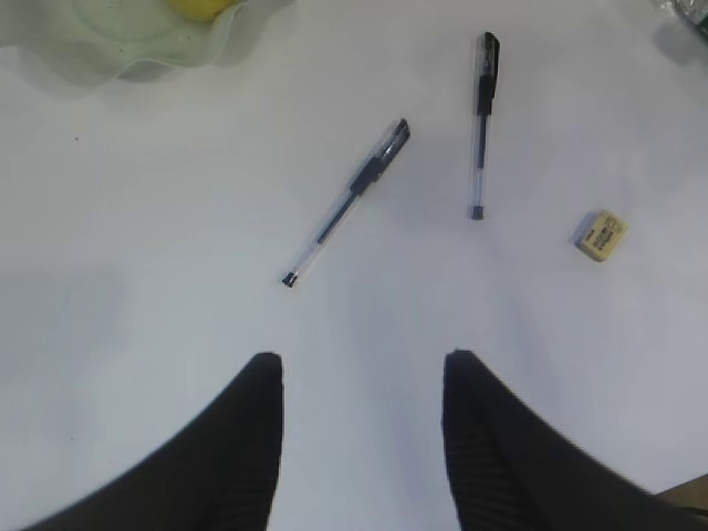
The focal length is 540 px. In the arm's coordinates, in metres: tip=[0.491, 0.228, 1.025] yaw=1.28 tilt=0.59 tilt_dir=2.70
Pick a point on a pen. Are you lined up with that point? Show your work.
Pen: pixel (488, 49)
Where the gripper would land: (320, 374)
Error right in the image ≈ 0.125 m
Error up in the image ≈ 0.249 m
Image right, in the arm's axes = (cos(yaw), sin(yaw)) = (cos(1.28), sin(1.28)) = (0.287, 0.958)
Image up, in the arm's axes = (-sin(yaw), cos(yaw)) = (-0.958, 0.287)
Move = error right × image right + error up × image up = 0.125 × (0.287, 0.958) + 0.249 × (-0.958, 0.287) = (-0.203, 0.191) m
Target = tip + move = (0.491, 0.228) + (-0.203, 0.191) = (0.288, 0.419) m
Distance to move = √((-0.203)² + 0.191²) = 0.279 m
Lined up (within 0.02 m)? 0.279 ≥ 0.02, so no
